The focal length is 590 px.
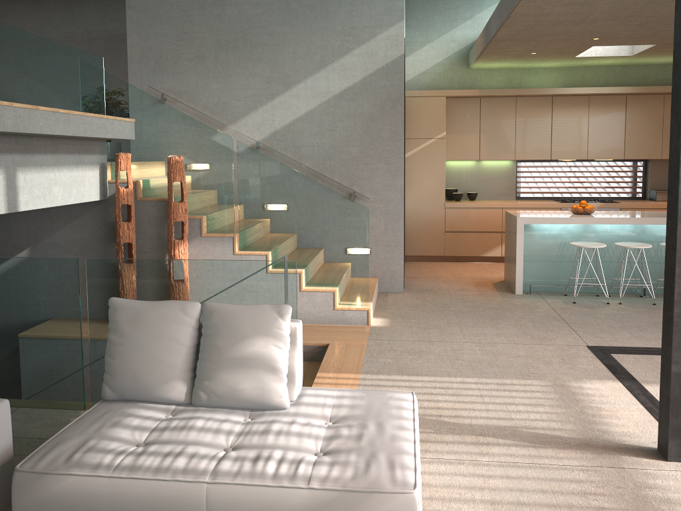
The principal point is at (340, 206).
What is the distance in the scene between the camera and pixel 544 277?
6894 millimetres

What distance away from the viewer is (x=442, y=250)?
8873 millimetres

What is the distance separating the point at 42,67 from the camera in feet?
15.0

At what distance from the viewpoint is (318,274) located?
5665 millimetres

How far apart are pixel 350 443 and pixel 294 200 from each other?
3.38 meters

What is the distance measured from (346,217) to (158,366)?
9.72ft

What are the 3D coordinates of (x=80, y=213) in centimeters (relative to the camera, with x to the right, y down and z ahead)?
(-256, 8, 580)

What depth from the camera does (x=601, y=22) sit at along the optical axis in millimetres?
6043

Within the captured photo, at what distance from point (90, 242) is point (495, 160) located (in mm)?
6121

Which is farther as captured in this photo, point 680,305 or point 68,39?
point 68,39

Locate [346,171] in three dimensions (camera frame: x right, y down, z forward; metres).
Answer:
(0.07, -0.40, 6.89)

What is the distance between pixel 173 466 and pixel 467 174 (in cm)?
770

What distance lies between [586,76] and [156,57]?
631 cm

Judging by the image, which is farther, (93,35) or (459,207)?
(93,35)

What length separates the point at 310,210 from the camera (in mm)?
5625

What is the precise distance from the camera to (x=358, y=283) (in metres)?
5.63

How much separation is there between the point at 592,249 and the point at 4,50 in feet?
20.1

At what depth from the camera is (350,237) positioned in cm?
560

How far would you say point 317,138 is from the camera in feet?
22.6

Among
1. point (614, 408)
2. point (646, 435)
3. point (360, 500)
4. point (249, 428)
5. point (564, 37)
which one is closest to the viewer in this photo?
point (360, 500)

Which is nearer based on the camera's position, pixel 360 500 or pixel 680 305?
pixel 360 500

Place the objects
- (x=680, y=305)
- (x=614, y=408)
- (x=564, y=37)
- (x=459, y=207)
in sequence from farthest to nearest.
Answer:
(x=459, y=207) → (x=564, y=37) → (x=614, y=408) → (x=680, y=305)

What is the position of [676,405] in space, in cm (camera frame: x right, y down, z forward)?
(174, 103, 304)
